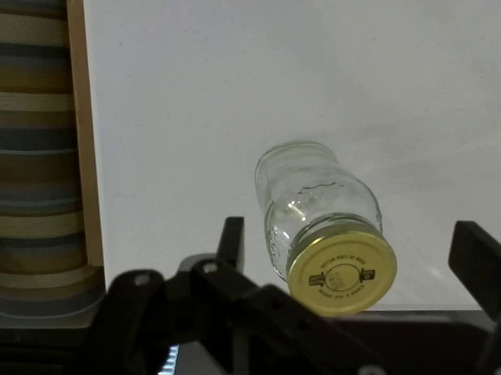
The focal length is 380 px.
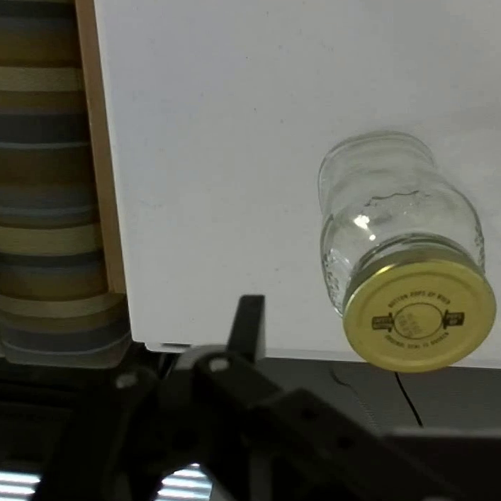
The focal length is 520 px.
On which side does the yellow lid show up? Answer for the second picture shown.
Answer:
right
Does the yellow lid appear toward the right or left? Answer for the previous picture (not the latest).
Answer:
right
